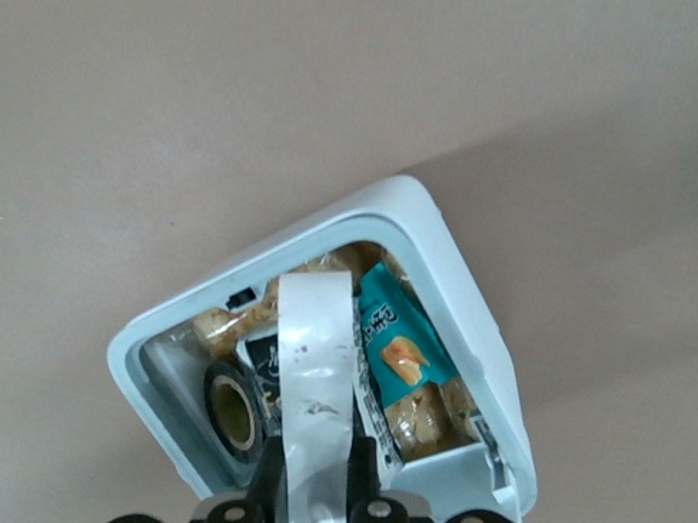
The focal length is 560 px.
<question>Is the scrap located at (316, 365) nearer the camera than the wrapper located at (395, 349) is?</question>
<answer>Yes.</answer>
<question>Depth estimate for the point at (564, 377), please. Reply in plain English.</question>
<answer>It's 0.336 m away.</answer>
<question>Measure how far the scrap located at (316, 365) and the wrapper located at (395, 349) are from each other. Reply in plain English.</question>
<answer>About 0.098 m.</answer>
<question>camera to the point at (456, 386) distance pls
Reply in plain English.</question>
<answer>0.254 m from the camera.</answer>
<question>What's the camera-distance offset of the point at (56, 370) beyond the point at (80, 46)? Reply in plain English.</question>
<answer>That's about 0.081 m.</answer>
